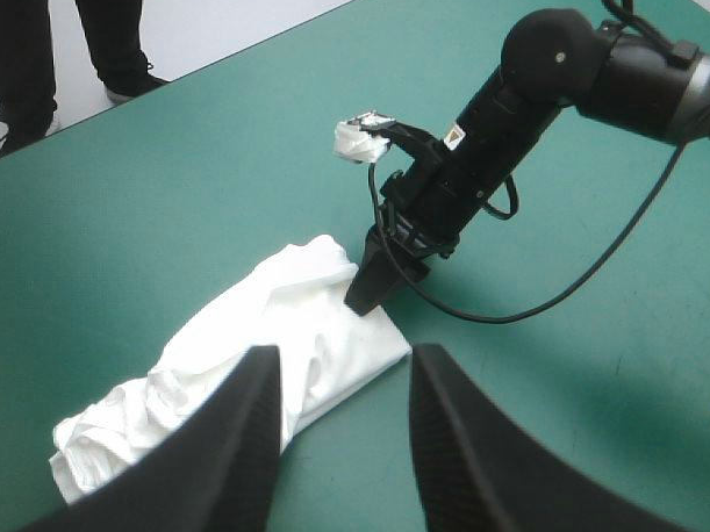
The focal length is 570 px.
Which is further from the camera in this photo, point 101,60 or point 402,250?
point 101,60

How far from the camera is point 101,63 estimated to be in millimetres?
1448

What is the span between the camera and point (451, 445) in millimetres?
86

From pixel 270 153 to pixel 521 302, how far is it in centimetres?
28.9

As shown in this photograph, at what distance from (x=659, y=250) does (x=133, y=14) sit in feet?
4.123

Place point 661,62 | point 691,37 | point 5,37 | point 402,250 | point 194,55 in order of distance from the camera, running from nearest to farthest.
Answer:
1. point 661,62
2. point 402,250
3. point 691,37
4. point 5,37
5. point 194,55

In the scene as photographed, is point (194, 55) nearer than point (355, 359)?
No

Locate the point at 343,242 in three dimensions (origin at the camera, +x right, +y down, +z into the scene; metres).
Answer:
(-0.011, -0.023, 0.546)

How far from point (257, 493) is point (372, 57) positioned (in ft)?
2.077

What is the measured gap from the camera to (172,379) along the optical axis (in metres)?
0.413

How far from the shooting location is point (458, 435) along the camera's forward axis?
0.084 metres

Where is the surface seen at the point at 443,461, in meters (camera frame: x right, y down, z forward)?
(0.014, 0.030, 0.092)

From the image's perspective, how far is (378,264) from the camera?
0.449m

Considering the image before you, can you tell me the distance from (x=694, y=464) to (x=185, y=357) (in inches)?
15.73

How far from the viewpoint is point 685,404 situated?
48.8 cm

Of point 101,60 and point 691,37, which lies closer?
point 691,37

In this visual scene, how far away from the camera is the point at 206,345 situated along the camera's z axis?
0.425 metres

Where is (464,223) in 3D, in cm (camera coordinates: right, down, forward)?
(8.1, -3.2, 42.8)

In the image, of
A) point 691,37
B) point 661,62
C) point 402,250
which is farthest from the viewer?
point 691,37

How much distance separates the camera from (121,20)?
131.8cm

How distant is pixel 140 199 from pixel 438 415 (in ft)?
1.725

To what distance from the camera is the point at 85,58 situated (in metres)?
1.671

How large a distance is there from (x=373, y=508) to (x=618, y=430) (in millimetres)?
206
